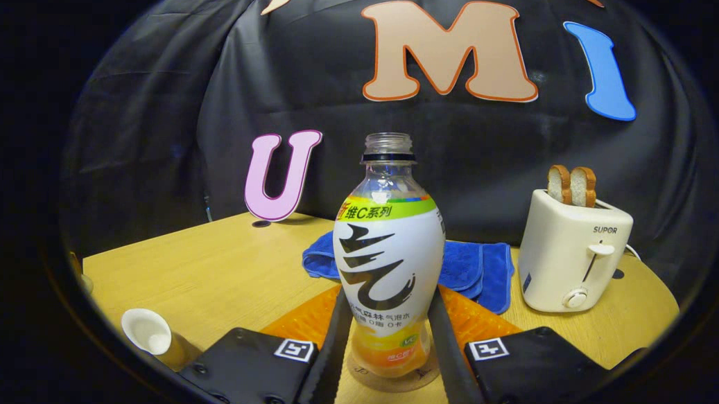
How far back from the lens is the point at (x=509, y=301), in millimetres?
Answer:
Around 205 mm
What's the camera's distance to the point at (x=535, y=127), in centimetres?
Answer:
Around 27.1 cm
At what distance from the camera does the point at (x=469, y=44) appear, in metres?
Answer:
Around 0.265 m
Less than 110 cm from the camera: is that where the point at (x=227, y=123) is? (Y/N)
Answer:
Y
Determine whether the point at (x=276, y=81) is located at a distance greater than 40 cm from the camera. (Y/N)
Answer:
Y
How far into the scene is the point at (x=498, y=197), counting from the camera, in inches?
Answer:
Around 13.7 in
